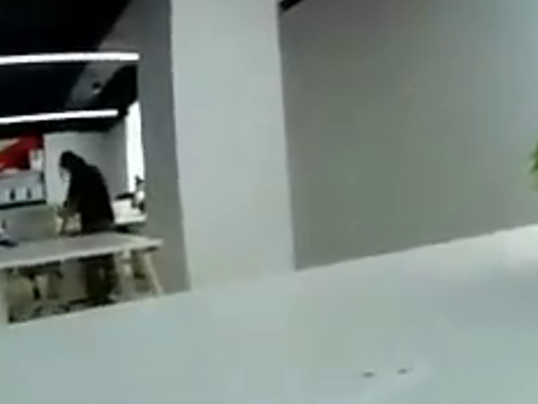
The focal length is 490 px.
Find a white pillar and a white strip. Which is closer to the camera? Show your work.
White pillar: at (202, 12), depth ≈ 260.7 cm
White strip: at (42, 116), depth ≈ 491.8 cm
Comparison: 260.7 < 491.8
Closer to the camera: white pillar
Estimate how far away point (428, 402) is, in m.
0.369
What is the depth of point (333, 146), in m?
3.402
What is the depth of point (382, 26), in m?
2.906
